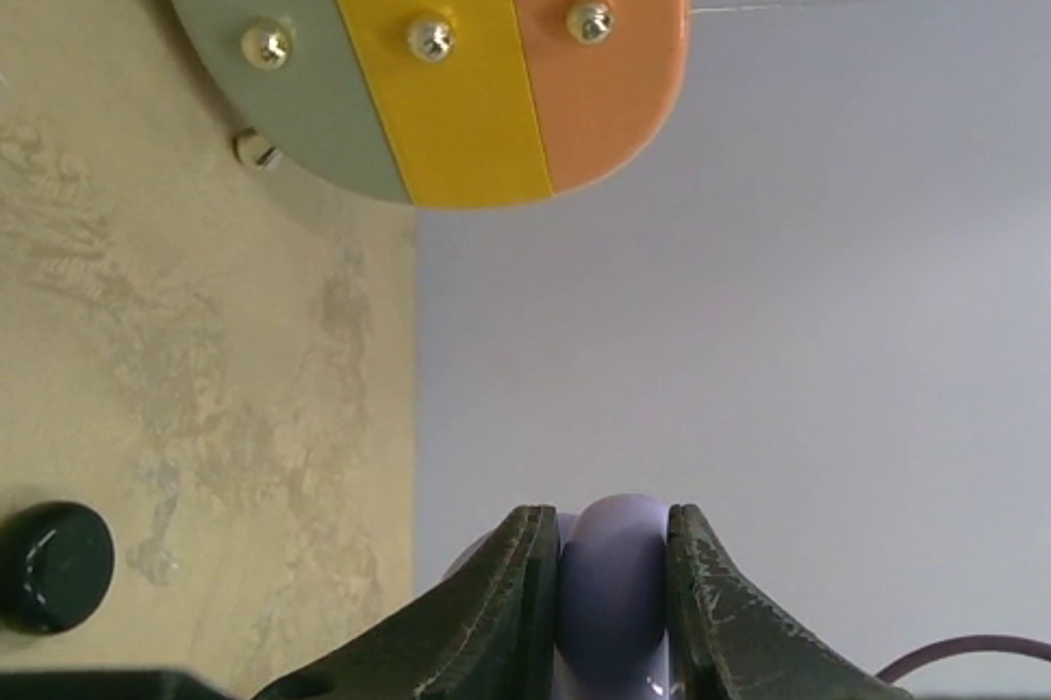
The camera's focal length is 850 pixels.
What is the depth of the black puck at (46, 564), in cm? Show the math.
True span: about 4.7 cm
Edges: (46, 503), (46, 633)
Span in pixels = 633 - 503 = 130 px
Distance = focal length * true span / span in pixels = 850 * 4.7 / 130 = 30.7 cm
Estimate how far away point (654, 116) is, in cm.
43.2
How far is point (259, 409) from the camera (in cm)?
48.4
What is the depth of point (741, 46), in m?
0.801
